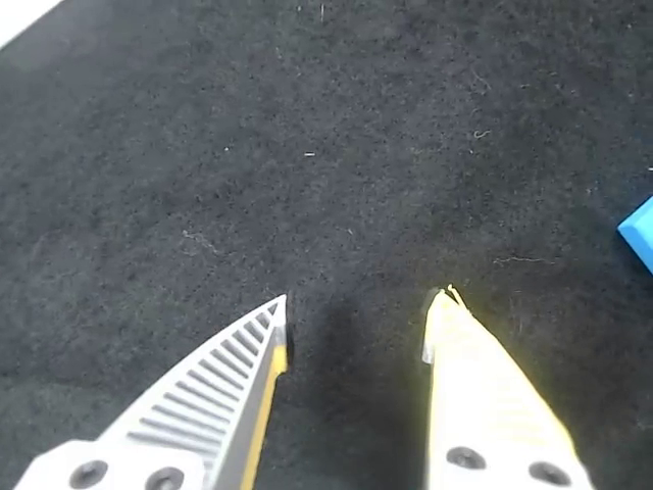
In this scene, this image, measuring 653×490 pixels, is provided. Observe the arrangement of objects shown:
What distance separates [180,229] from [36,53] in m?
0.077

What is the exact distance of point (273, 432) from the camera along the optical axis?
141 millimetres

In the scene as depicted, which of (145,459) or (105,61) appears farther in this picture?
(105,61)

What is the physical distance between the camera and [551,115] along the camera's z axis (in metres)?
0.155

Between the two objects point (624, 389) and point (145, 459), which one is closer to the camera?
point (145, 459)

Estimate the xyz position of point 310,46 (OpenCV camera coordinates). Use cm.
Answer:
(-0.2, -6.5, 15.7)

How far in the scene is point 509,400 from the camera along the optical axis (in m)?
0.087

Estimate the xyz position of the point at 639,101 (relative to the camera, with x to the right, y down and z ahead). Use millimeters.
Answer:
(109, -47, 156)

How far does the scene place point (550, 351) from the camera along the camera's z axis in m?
0.145

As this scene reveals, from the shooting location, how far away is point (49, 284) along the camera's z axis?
0.146 meters

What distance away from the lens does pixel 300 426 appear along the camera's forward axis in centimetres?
14.1

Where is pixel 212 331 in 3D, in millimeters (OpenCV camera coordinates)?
(-32, 29, 145)

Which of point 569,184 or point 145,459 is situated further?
point 569,184

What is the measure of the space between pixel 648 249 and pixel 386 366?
0.287 feet

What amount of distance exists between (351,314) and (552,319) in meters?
0.063

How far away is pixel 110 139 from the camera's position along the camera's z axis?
152 millimetres

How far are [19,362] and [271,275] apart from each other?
0.081 m

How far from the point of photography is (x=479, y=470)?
2.80 inches

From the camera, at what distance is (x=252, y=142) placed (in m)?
0.153

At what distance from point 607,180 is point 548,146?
0.022m

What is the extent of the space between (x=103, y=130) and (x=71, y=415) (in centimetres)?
9.0
